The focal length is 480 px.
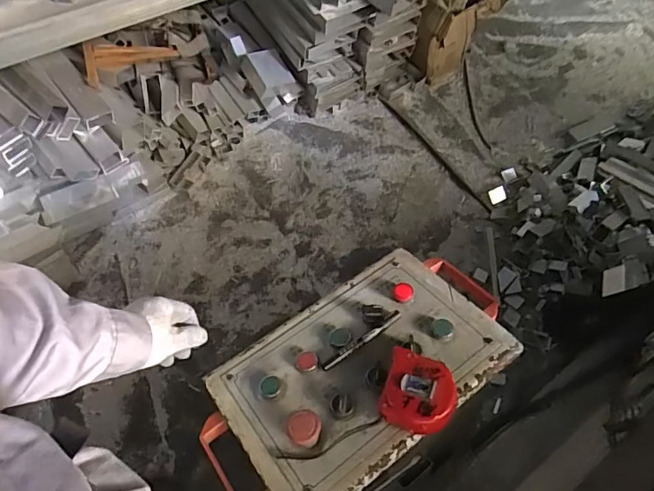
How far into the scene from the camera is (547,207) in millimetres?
1572

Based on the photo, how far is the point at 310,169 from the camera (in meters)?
1.64

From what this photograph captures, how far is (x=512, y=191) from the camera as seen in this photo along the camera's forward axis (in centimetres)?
164.2

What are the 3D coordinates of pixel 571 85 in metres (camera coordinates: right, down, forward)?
(0.946, -0.620, 1.887)

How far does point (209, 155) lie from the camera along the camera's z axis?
1.59 metres

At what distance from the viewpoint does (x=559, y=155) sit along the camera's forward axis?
172.6 cm

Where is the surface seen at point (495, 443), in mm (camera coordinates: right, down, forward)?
(420, 494, 1222)

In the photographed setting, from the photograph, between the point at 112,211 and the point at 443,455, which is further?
the point at 112,211

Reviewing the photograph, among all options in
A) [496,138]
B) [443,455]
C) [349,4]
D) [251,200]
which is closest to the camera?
[443,455]

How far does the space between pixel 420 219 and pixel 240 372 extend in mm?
1089

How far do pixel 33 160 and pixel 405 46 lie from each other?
3.816ft

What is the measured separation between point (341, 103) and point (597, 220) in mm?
917

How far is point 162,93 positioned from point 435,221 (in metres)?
0.96

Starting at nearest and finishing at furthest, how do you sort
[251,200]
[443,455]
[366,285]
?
[366,285] < [443,455] < [251,200]

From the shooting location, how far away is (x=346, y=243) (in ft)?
5.11

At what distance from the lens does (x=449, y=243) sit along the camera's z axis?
160.0 centimetres

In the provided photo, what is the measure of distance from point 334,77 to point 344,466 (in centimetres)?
129.4

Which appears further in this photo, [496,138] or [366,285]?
[496,138]

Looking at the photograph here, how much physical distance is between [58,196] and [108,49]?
44.2 centimetres

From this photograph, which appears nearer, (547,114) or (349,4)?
(349,4)

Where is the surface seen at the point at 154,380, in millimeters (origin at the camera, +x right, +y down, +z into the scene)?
(-477, 373, 1328)

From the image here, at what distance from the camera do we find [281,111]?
5.266 ft

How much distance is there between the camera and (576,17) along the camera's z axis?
2.02 metres
